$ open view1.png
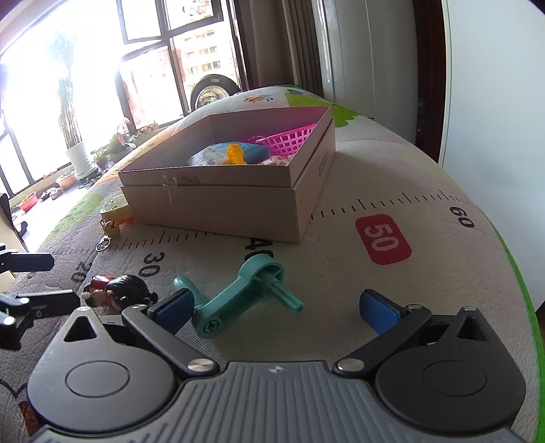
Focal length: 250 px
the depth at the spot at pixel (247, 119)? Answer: around 0.347 meters
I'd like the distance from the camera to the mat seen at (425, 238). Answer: around 0.186 meters
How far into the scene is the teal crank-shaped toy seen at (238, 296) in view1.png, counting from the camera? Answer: around 0.131 meters
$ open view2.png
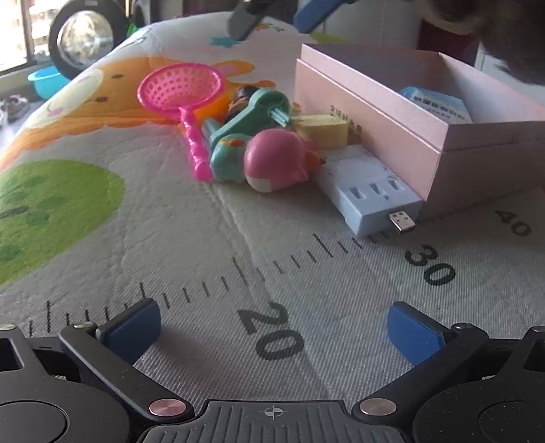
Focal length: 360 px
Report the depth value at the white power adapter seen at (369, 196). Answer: around 0.204 meters
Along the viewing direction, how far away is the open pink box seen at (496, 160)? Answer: around 0.210 meters
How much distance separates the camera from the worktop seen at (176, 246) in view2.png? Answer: around 0.187 meters
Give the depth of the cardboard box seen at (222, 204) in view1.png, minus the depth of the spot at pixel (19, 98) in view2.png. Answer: -1.476 meters
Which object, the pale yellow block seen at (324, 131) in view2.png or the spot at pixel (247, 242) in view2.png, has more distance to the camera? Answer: the pale yellow block seen at (324, 131) in view2.png
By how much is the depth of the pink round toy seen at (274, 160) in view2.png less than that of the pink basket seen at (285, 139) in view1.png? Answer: 0.071 meters
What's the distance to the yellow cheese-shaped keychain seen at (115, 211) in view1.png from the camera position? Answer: around 0.259 meters
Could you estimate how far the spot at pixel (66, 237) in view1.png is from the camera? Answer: around 0.272 meters
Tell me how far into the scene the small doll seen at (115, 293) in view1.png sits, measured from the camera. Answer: around 0.119 meters
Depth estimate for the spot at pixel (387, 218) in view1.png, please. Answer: around 0.213 meters
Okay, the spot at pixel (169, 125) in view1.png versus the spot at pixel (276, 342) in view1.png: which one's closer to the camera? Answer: the spot at pixel (276, 342) in view1.png
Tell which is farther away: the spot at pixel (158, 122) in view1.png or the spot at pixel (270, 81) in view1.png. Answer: the spot at pixel (158, 122) in view1.png
